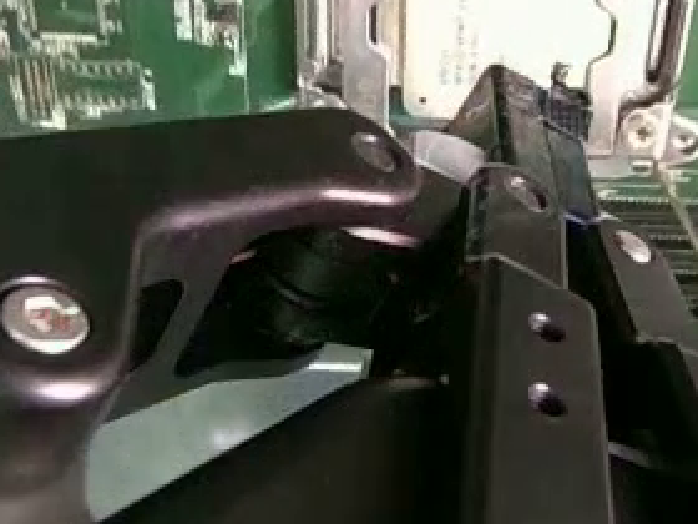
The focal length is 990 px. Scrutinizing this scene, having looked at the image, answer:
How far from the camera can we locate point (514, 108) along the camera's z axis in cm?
14.6

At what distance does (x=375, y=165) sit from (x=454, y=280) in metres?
0.02

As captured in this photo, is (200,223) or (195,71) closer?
(200,223)

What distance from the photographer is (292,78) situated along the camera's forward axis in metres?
0.22

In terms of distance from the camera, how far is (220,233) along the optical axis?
0.10 metres

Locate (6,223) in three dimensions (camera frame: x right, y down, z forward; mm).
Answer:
(-26, -3, 79)

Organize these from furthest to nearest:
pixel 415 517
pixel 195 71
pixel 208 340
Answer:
pixel 195 71, pixel 208 340, pixel 415 517

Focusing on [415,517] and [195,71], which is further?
[195,71]

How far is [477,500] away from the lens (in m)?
0.07

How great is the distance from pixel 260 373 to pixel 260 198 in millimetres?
25

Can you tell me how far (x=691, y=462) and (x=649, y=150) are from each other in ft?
0.46

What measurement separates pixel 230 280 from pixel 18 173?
0.03 metres

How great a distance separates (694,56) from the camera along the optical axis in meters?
0.21

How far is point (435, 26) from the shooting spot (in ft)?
0.66

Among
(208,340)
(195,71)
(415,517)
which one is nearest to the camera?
(415,517)

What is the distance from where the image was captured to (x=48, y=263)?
0.255ft

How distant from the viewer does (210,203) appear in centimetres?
9.3

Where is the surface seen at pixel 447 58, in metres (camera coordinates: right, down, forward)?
(0.021, -0.043, 0.206)

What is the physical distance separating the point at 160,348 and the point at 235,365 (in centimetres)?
1.3

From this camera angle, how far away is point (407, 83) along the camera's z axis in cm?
21.0

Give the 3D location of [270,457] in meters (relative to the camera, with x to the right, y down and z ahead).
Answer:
(-0.006, 0.015, 0.077)

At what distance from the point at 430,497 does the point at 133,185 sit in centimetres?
3.7
